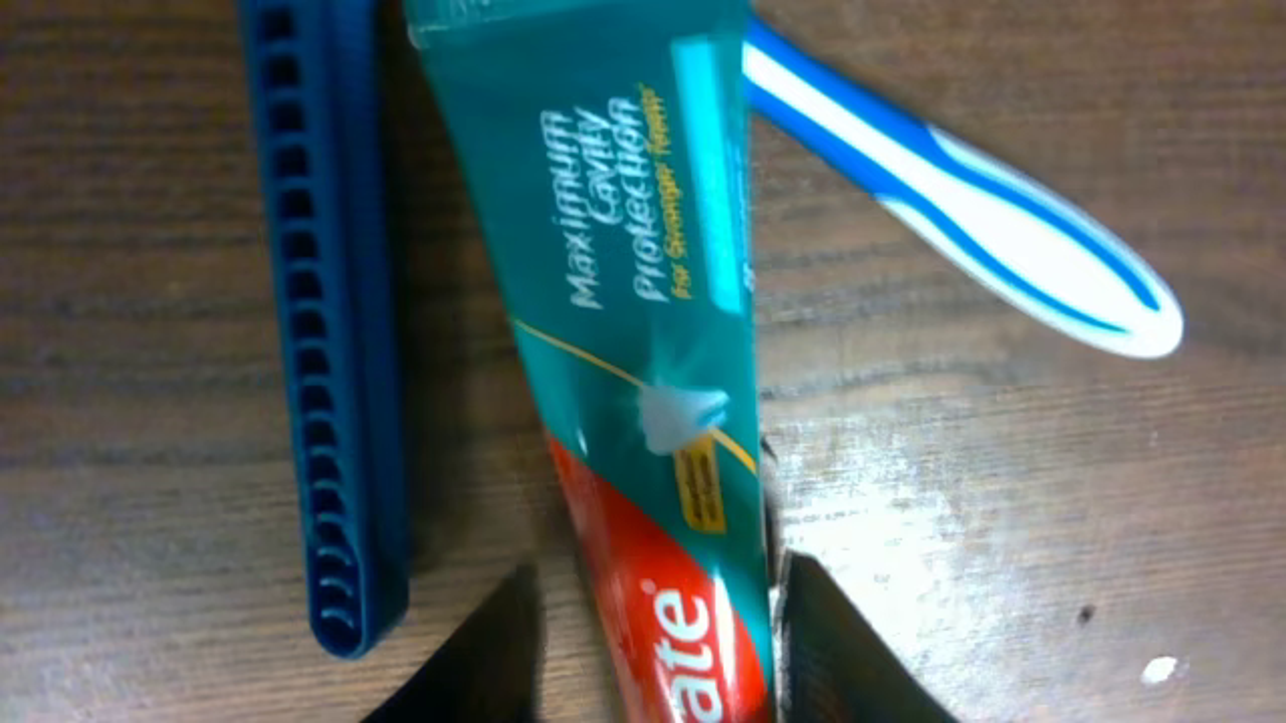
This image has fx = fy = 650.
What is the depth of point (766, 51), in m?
0.080
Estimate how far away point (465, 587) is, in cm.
9.7
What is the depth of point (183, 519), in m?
0.089
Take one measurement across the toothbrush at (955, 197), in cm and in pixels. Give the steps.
Physical size ≈ 1.3 cm
Endpoints: (929, 240), (983, 153)
Size in pixels = sqrt((983 - 929)^2 + (240 - 153)^2) = 102 px
